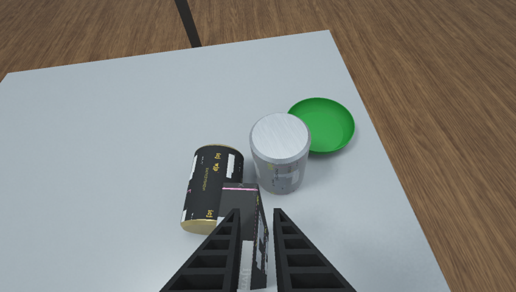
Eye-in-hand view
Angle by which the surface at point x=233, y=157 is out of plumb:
43 deg
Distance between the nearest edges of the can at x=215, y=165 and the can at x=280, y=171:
1.7 centimeters
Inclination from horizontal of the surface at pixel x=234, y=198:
0 deg
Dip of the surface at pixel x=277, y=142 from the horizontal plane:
0 deg
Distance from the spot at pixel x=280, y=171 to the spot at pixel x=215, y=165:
8.7 centimeters
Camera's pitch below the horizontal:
58 deg
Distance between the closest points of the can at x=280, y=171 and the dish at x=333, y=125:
0.9 centimeters
